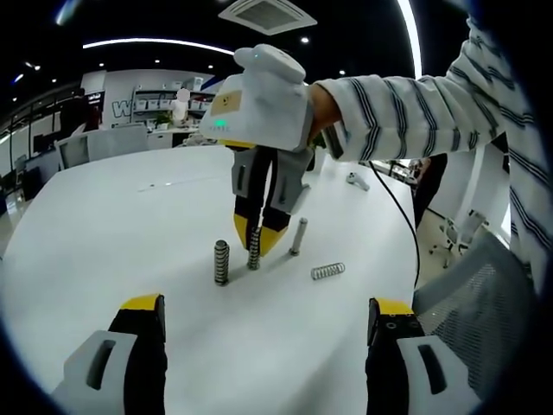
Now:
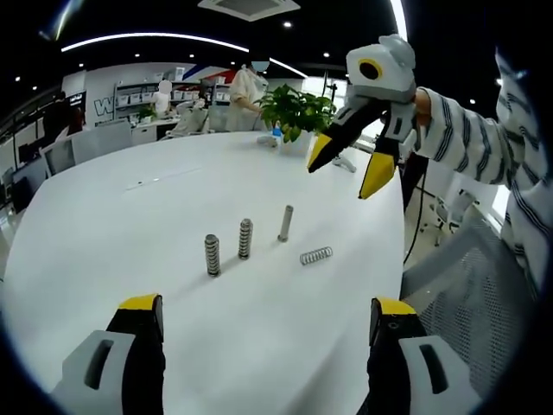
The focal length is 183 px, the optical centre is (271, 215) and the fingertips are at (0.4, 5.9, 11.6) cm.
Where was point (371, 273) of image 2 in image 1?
[381, 290]
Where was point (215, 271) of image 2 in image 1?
[223, 279]
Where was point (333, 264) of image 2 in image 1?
[344, 280]
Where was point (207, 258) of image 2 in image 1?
[216, 265]
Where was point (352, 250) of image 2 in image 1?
[363, 267]
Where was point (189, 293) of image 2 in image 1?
[195, 299]
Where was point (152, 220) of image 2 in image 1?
[161, 223]
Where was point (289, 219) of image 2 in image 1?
[302, 232]
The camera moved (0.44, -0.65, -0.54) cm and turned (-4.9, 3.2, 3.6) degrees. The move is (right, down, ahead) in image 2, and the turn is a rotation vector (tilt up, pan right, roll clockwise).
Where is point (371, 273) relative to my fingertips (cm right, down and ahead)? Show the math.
Match in image 1: (381, 290)
Lens distortion: too large to triangulate
Depth by eye ≈ 24.2 cm
Right of the camera ≈ 15.4 cm
Down from the camera ≈ 9.0 cm
Offset = (right, down, depth) - fingertips = (15.4, 9.0, 24.2) - (0.4, 5.9, 11.6) = (15.0, 3.1, 12.6) cm
Would the fingertips close on that exact spot? no
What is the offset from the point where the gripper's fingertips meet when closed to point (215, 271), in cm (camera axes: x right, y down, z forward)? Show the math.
Match in image 1: (223, 279)
Lens distortion: small
Corrected for the turn = (223, 279) rotated by (4.9, -3.2, -3.6) degrees = (217, 266)
Shift in y = 266 - 271 = -5 px, too small to triangulate
Depth by eye ≈ 20.2 cm
Right of the camera ≈ -6.6 cm
Down from the camera ≈ 6.6 cm
Offset = (right, down, depth) - fingertips = (-6.6, 6.6, 20.2) - (0.4, 5.9, 11.6) = (-7.0, 0.7, 8.6) cm
Would the fingertips close on that exact spot? no
